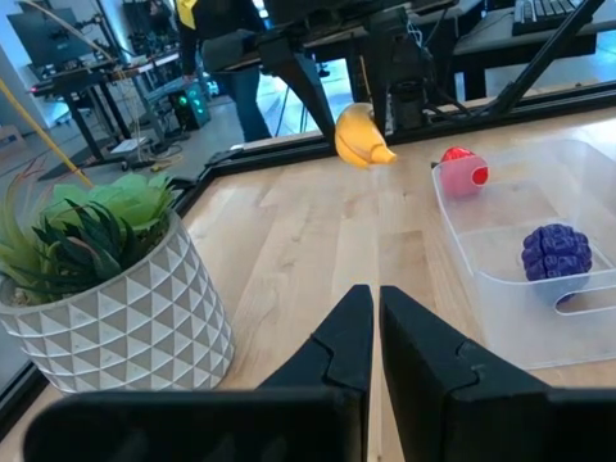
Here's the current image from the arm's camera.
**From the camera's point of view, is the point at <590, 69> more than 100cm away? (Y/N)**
N

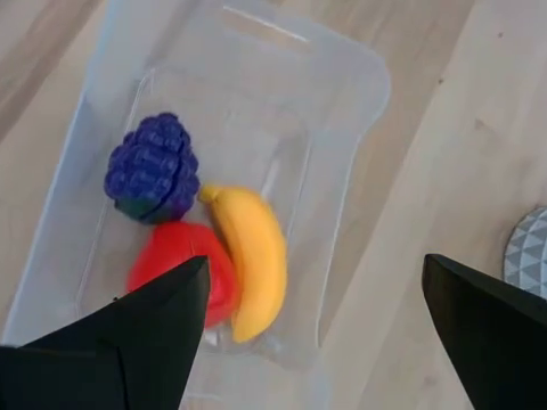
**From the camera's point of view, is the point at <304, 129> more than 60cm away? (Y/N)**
N

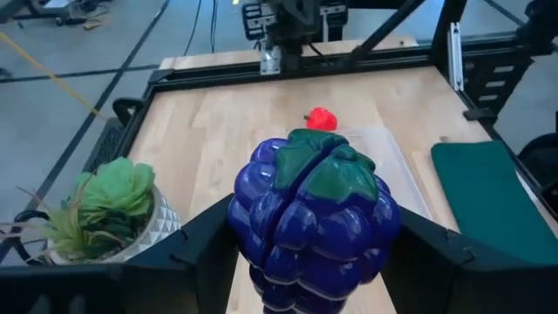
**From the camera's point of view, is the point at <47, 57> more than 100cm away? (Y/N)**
Y

